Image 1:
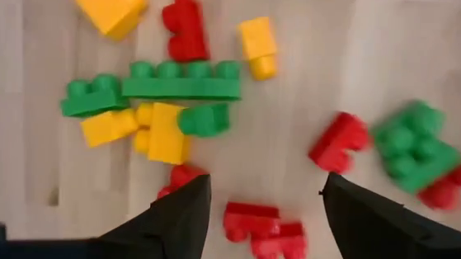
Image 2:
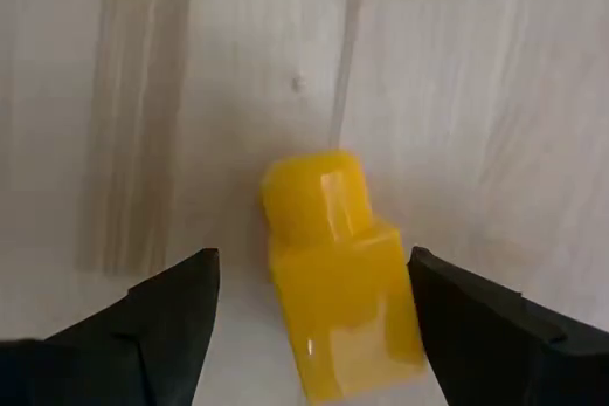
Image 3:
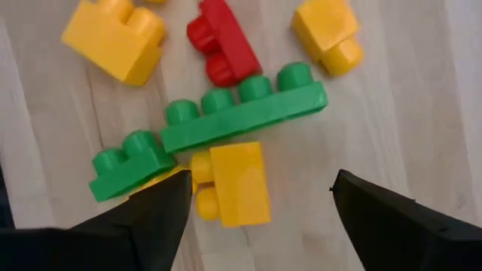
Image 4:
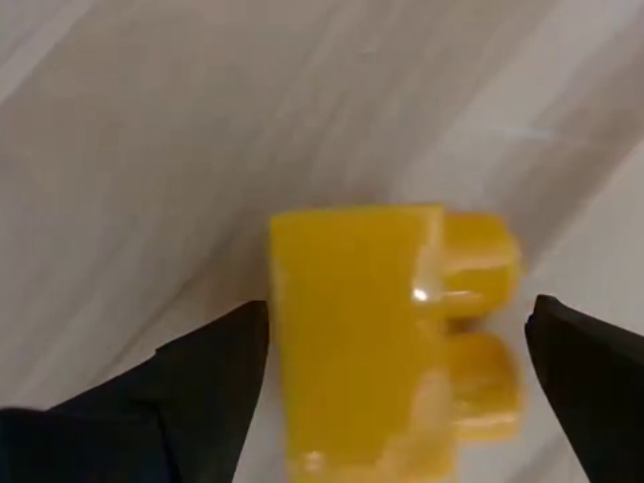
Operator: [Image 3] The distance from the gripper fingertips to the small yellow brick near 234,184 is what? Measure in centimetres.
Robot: 7.6 centimetres
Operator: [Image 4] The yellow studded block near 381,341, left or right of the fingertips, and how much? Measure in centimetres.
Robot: left 0.5 centimetres
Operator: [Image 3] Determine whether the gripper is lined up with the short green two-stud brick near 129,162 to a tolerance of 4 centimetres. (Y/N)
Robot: N
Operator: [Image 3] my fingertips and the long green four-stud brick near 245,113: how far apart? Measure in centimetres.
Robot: 7.7 centimetres
